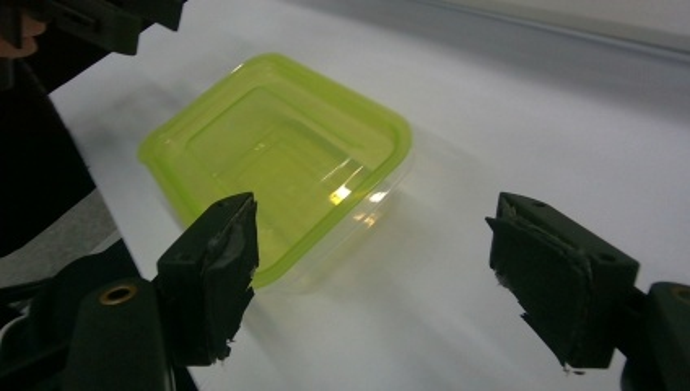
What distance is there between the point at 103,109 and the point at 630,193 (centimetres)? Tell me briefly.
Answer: Straight line: 45.2 cm.
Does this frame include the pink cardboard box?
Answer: no
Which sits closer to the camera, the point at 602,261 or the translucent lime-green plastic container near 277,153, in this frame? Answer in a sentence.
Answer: The point at 602,261 is closer.
